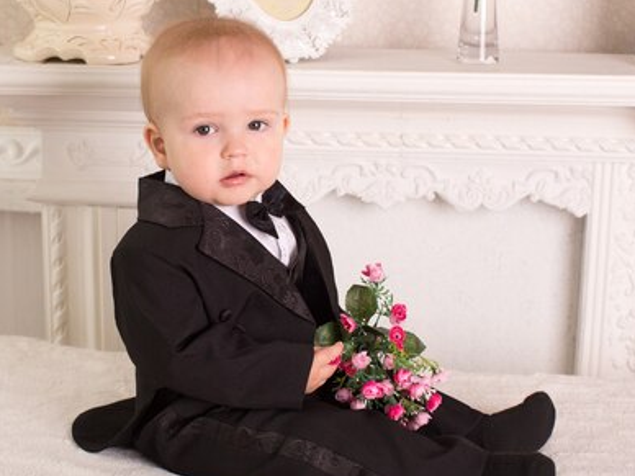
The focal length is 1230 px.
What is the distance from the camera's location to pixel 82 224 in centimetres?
251

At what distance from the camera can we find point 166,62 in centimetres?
179

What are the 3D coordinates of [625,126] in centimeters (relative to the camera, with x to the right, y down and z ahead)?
(58, -21, 235)

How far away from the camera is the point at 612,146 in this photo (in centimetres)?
236

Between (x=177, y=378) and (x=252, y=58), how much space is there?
48cm

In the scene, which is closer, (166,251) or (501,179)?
(166,251)

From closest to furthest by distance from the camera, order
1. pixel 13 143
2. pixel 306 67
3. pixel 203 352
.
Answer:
pixel 203 352
pixel 306 67
pixel 13 143

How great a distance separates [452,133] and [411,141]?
79mm

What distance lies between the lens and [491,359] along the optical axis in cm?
257

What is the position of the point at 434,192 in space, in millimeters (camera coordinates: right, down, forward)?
(231, -91, 2441)

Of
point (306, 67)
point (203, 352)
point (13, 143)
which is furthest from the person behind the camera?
point (13, 143)

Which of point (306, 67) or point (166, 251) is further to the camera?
point (306, 67)

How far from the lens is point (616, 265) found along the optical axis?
8.02ft

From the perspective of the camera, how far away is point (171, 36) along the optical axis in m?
1.80

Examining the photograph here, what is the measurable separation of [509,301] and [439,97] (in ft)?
1.75

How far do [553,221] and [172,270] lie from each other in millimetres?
990

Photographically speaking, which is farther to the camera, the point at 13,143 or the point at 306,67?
the point at 13,143

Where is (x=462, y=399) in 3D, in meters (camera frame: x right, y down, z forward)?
(0.24, 0.27, 2.10)

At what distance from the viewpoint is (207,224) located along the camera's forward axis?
1824mm

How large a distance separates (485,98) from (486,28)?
0.16 meters

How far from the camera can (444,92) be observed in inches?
86.7

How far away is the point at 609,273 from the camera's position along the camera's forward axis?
245cm

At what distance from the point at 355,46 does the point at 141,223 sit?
2.74 ft
